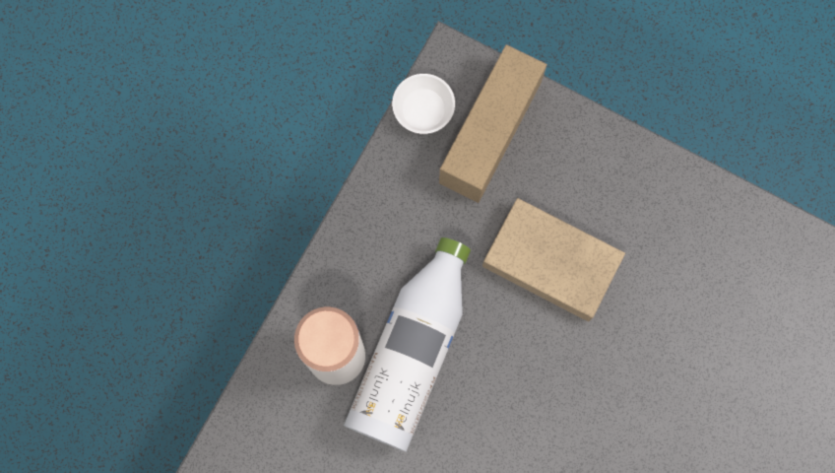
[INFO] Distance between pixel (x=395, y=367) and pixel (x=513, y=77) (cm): 28.9 centimeters
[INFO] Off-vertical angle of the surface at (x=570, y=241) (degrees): 90 degrees
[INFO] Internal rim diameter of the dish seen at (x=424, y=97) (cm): 5.5 centimeters
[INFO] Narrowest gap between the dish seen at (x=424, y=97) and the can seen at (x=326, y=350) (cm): 19.4 centimeters
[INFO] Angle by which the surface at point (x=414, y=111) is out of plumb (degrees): 90 degrees
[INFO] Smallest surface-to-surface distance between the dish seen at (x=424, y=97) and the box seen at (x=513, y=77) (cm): 1.6 centimeters
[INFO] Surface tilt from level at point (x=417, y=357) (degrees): 17 degrees
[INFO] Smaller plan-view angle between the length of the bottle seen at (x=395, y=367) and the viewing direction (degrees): 22 degrees
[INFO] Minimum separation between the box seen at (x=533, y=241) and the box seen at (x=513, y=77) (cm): 3.1 centimeters
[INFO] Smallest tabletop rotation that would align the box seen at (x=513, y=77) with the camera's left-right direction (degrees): 63 degrees
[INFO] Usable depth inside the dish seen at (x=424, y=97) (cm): 1.6 centimeters
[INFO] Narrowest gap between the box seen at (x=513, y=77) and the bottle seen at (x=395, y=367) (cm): 5.1 centimeters
